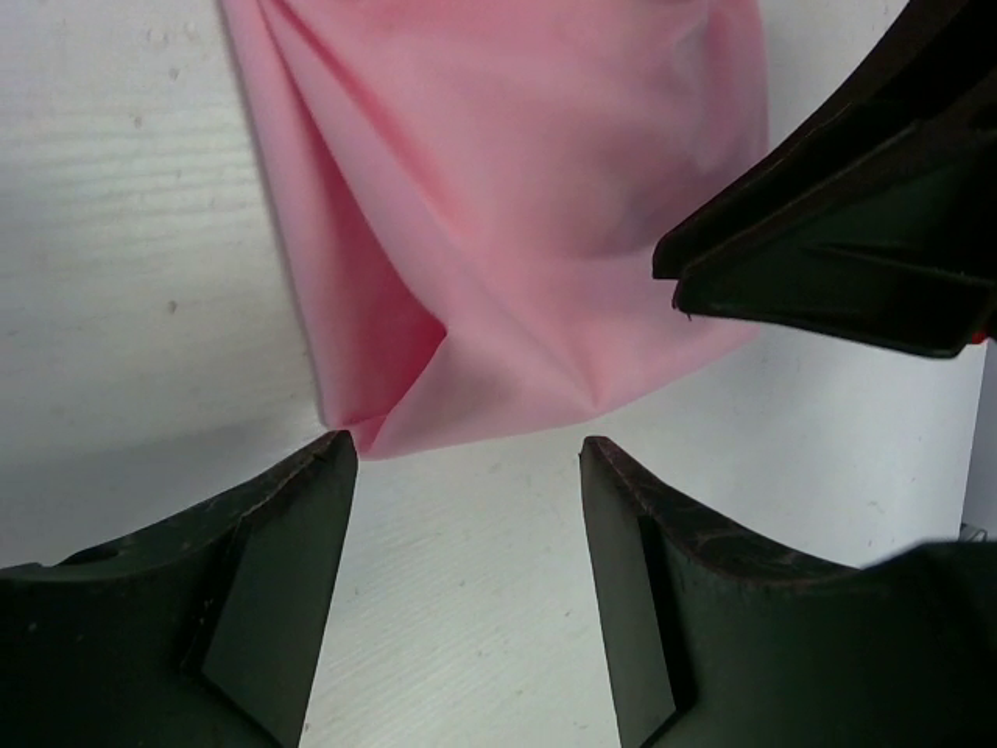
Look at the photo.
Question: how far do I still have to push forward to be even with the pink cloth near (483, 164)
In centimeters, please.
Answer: 8.1 cm

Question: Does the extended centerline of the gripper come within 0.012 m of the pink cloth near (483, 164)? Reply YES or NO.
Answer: NO

